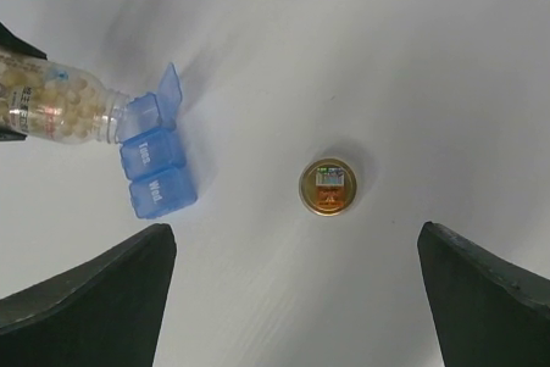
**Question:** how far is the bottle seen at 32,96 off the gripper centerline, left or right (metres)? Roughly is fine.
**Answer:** left 0.16 meters

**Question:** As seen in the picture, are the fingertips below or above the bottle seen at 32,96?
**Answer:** below

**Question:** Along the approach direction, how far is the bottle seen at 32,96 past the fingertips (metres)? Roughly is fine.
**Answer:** 0.14 meters

